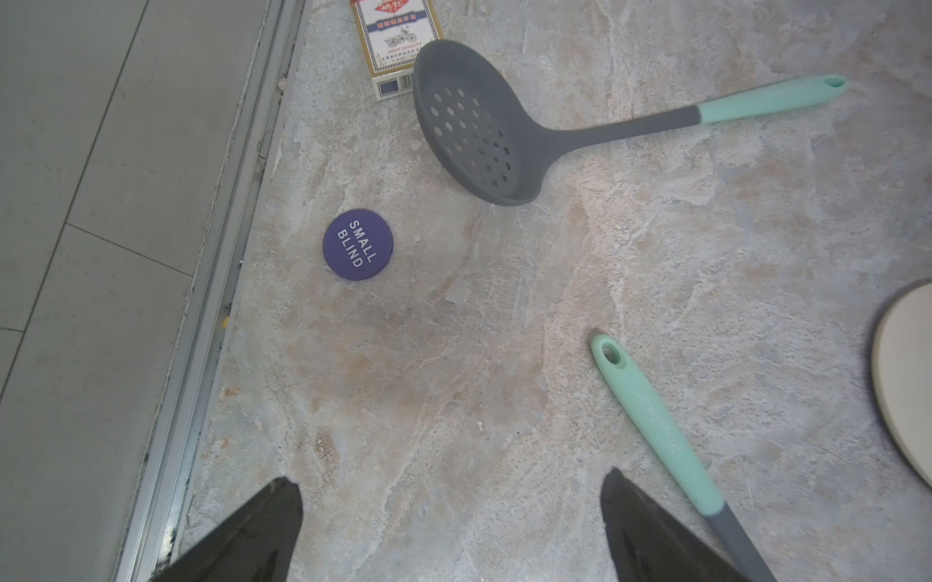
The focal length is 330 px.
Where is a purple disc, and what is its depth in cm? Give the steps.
Pixel: (357, 237)
Edges: (326, 260), (389, 229)
Size in the image = sqrt((389 - 326)^2 + (260 - 229)^2) = 70 px
Actual size ≈ 4.6 cm
Depth = focal length * actual size / size in the image = 330 * 4.6 / 70 = 21.7 cm
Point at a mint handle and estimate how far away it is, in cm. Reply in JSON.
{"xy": [632, 389], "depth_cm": 18.5}
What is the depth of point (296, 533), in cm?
9.3
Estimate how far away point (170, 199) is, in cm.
24.6
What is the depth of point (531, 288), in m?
0.212
